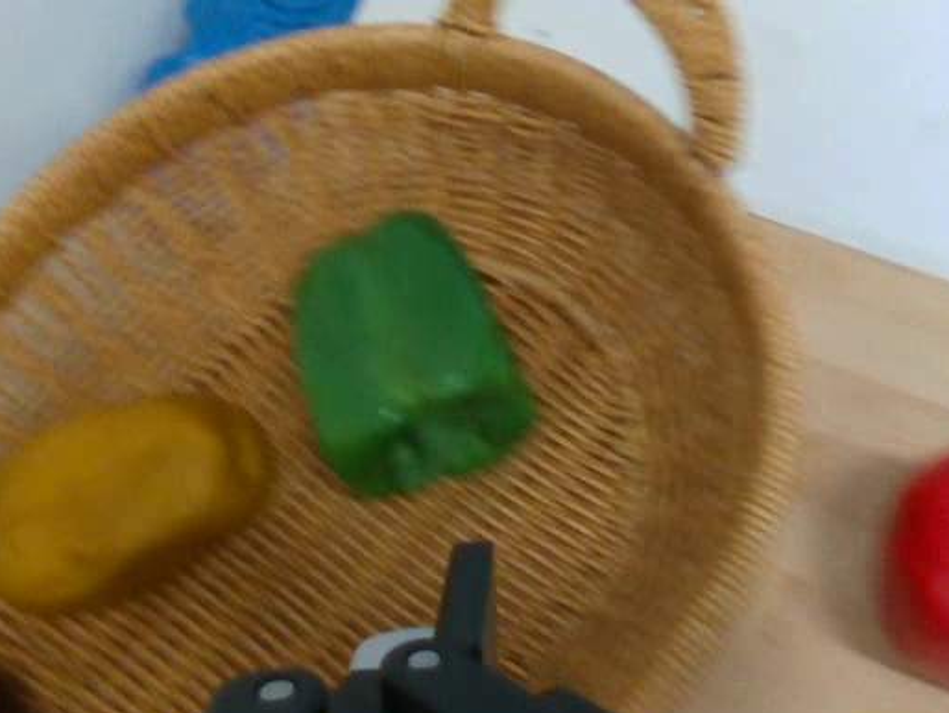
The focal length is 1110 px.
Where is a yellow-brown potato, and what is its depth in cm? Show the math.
Position in the image: (119, 490)
Opposite edges: (93, 413), (152, 580)
Size in the image = sqrt((152 - 93)^2 + (580 - 413)^2) = 177 px
Physical size ≈ 5.1 cm
Depth = focal length * physical size / size in the image = 1110 * 5.1 / 177 = 32.0 cm
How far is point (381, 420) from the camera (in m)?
0.323
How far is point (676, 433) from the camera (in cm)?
33.7
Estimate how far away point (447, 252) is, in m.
0.349
